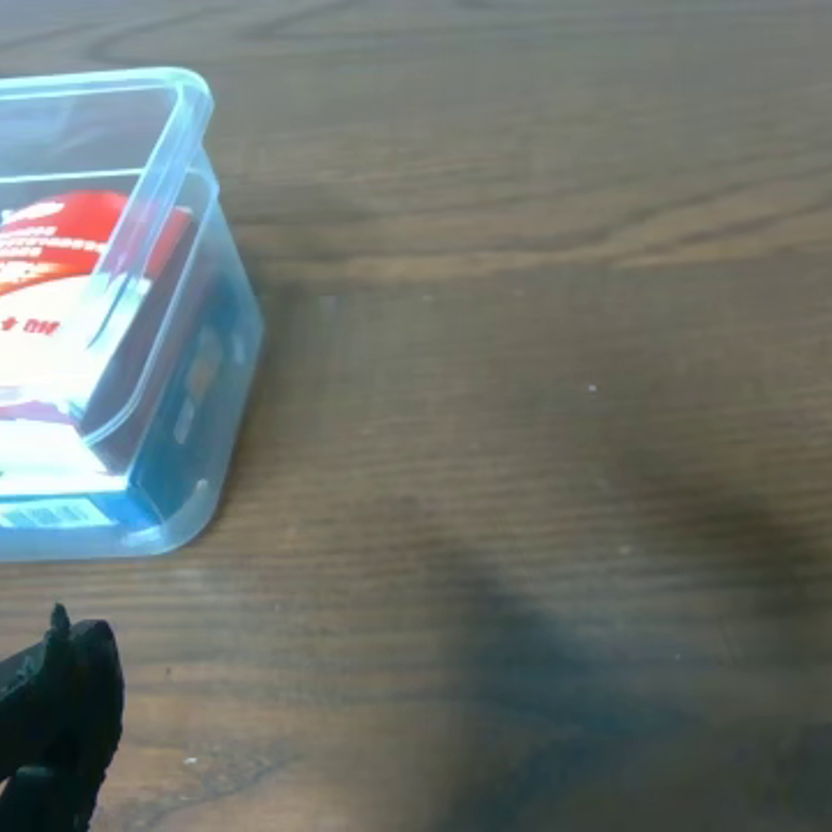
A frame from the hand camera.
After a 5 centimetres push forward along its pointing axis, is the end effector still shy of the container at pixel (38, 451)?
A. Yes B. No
A
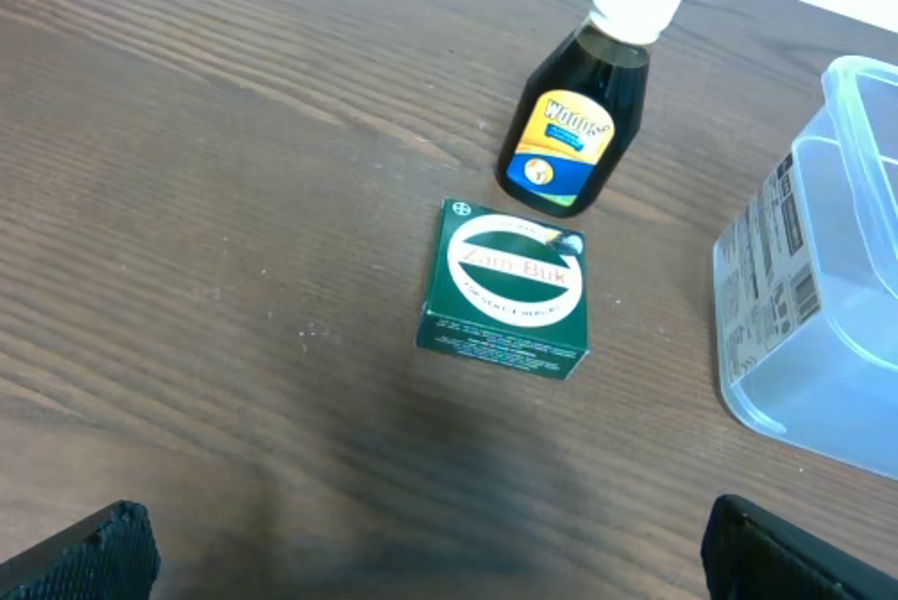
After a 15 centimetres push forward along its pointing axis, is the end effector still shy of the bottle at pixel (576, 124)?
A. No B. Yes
B
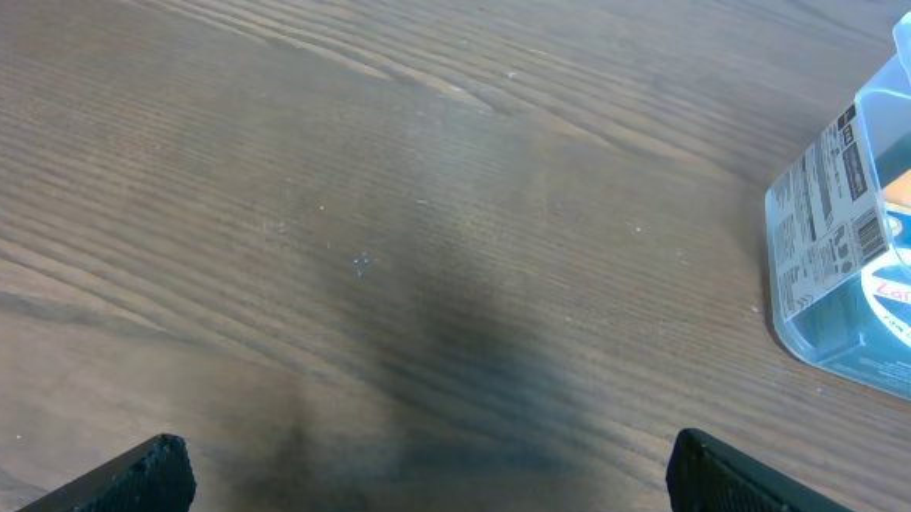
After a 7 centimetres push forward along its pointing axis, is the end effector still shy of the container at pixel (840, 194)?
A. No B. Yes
B
